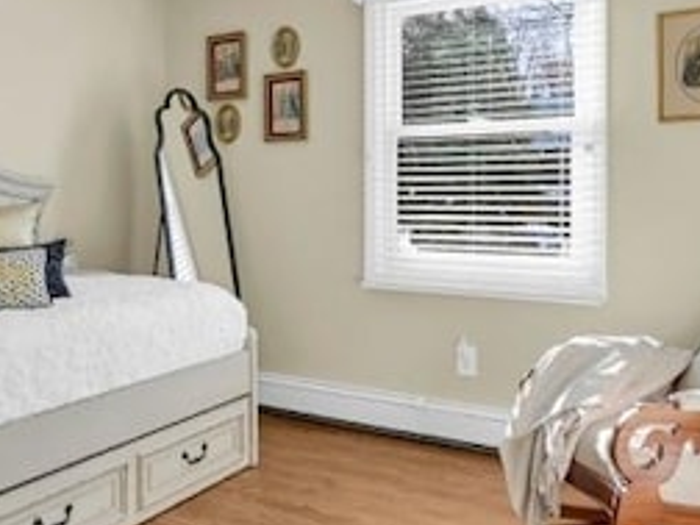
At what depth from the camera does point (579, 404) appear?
2477mm

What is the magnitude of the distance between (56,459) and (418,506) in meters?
1.32

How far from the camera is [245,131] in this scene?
13.3 feet

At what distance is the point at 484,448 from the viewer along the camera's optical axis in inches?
139

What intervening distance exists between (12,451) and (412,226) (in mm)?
2076

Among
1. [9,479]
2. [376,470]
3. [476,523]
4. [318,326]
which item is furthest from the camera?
[318,326]

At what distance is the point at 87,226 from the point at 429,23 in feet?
6.60

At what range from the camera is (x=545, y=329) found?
11.1 feet

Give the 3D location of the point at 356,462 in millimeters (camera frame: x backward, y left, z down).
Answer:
(-3381, -20, 856)

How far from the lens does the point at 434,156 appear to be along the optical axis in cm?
359

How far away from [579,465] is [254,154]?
2.34 metres

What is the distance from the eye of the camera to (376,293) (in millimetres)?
3760

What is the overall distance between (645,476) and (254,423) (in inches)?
64.8

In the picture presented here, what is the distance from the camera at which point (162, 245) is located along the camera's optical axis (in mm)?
3973

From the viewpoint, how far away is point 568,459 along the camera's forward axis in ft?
7.97

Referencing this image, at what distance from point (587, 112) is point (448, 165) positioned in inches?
26.2

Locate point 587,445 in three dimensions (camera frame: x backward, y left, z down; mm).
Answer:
(-2407, -716, 548)

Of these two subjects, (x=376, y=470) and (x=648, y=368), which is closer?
(x=648, y=368)

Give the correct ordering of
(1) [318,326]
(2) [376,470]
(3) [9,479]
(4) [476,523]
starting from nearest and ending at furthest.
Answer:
(3) [9,479] → (4) [476,523] → (2) [376,470] → (1) [318,326]

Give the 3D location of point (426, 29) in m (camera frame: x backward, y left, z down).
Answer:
(-3.53, -0.35, -1.11)

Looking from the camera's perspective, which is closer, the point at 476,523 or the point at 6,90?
the point at 476,523

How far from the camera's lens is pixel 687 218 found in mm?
3038

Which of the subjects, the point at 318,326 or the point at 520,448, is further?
the point at 318,326
